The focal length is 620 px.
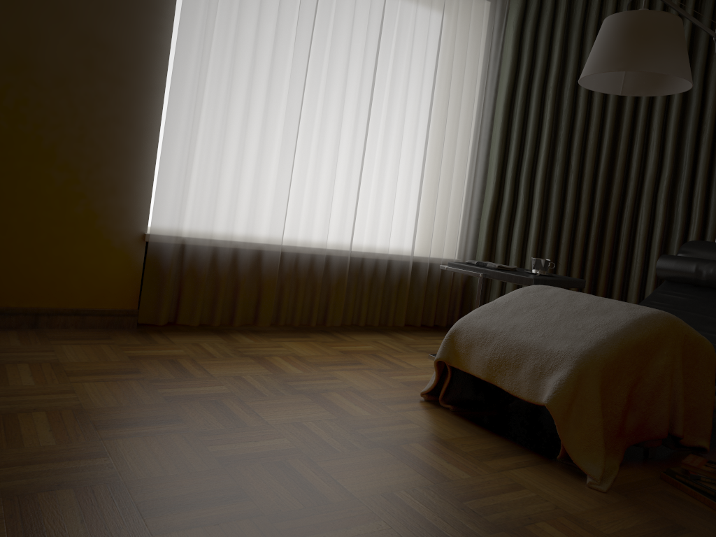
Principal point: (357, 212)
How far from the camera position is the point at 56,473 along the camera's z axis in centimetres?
150

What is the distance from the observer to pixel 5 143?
270 centimetres

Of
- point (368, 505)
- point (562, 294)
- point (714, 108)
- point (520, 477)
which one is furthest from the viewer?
point (714, 108)

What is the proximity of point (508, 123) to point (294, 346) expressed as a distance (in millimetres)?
2088

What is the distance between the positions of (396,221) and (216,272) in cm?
118

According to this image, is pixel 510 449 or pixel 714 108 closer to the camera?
pixel 510 449

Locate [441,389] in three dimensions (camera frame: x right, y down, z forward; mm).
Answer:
(342, 724, 2528)

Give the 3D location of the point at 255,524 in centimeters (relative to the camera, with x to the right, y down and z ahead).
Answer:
(-23, 70, 139)

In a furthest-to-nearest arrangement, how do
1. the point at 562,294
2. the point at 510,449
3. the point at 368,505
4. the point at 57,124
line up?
the point at 57,124 > the point at 562,294 > the point at 510,449 > the point at 368,505

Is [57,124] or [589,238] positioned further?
[589,238]

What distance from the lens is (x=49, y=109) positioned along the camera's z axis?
2783mm

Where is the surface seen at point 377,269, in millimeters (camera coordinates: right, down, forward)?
(117, 344, 3755)

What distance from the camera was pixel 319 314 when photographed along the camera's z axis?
356cm

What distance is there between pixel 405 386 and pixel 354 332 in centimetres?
103

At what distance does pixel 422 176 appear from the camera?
385cm

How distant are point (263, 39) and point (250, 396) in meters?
1.86

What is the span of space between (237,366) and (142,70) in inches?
58.5

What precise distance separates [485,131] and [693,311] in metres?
1.76

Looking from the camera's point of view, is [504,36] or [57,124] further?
[504,36]

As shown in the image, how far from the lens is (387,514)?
152cm

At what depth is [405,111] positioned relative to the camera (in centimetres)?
373

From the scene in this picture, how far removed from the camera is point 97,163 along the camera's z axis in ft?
9.55

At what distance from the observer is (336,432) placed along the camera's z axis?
2018mm
